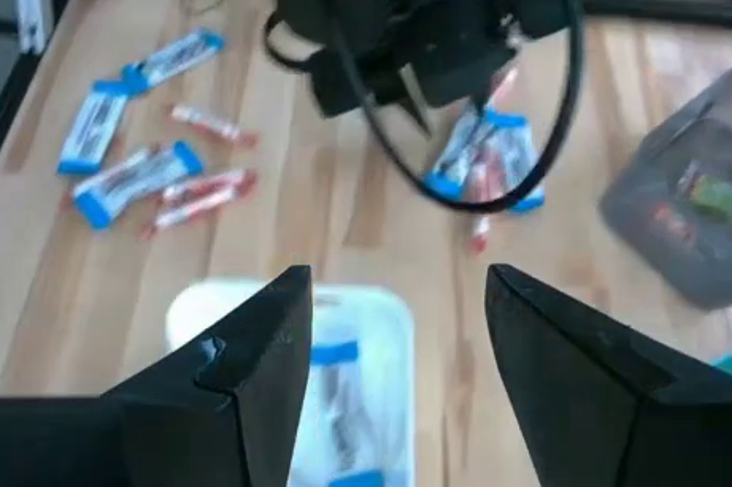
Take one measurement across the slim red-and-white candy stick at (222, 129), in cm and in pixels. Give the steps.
Real span ≈ 7.9 cm
Endpoints: (172, 109), (256, 143)
Span in pixels = √((256 − 172)² + (143 − 109)²) = 91 px
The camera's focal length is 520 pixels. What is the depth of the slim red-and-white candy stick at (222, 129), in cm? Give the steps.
Distance from the camera = focal length × real span / span in pixels = 520 × 7.9 / 91 = 45.1 cm
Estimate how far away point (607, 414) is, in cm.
6.7
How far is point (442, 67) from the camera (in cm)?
30.6
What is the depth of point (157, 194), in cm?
40.4
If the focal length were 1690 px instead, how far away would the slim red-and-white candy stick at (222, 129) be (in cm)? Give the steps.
Distance from the camera = focal length × real span / span in pixels = 1690 × 7.9 / 91 = 146.7 cm
